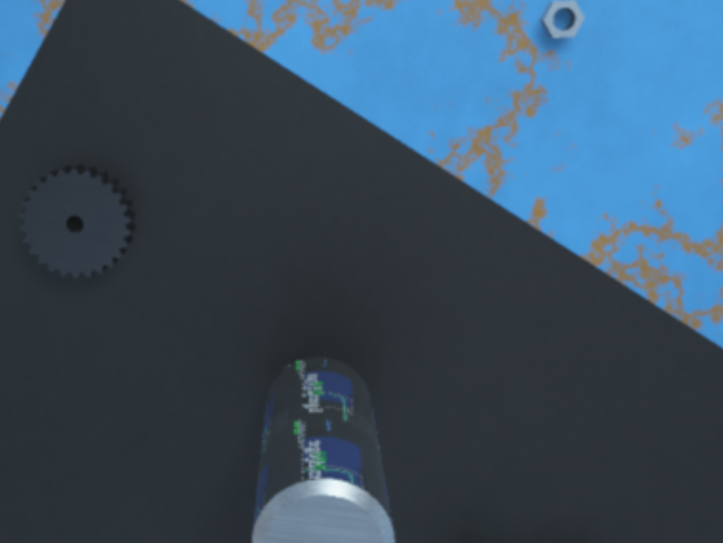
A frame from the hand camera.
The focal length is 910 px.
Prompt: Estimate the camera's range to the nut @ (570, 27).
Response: around 420 millimeters

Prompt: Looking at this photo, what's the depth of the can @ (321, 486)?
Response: around 335 millimeters

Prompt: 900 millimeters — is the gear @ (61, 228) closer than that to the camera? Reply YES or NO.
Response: YES

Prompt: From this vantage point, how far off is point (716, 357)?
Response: around 474 millimeters

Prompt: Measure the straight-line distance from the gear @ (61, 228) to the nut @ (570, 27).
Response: around 253 millimeters

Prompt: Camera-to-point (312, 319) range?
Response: around 456 millimeters

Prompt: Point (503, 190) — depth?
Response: around 445 millimeters

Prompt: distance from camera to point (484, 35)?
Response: around 425 millimeters

